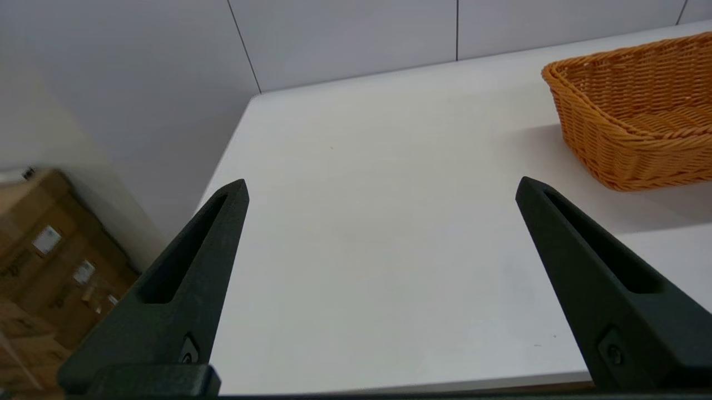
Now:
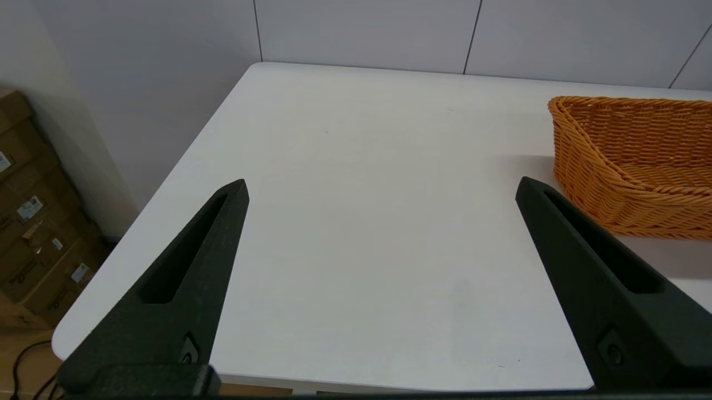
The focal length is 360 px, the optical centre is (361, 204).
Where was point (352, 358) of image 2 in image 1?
[388, 361]
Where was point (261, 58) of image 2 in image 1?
[259, 89]
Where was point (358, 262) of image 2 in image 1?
[380, 267]
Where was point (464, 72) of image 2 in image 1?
[456, 58]
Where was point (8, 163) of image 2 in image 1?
[57, 235]
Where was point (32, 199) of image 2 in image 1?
[84, 263]
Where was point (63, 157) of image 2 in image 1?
[103, 220]
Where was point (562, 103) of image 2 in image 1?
[555, 69]
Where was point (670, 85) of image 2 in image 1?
[677, 21]
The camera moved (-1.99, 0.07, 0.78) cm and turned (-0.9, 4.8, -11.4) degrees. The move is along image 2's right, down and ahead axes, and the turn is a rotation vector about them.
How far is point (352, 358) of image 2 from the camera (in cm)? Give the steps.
Match in image 1: (388, 361)
Lens distortion: small
Without the rotation = (388, 361) rotated by (0.9, -4.8, 11.4) degrees = (327, 354)
Shift in x = 327 - 352 = -25 px
Pixels from centre = 327 - 361 = -34 px
Depth = (focal length * move right - pixels from centre * move ahead) / shift = (360 * (-1.99) - (-34) * 0.78) / (-25) = (-716.4 - (-26.52)) / (-25) = -689.88 / (-25) = 27.6 cm
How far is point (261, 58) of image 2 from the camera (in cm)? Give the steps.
Match in image 1: (259, 89)
Lens distortion: small
Without the rotation = (259, 89) rotated by (0.9, -4.8, 11.4) degrees = (252, 58)
Shift in x = 252 - 261 = -9 px, too small to triangulate
Depth ~ 69.5 cm
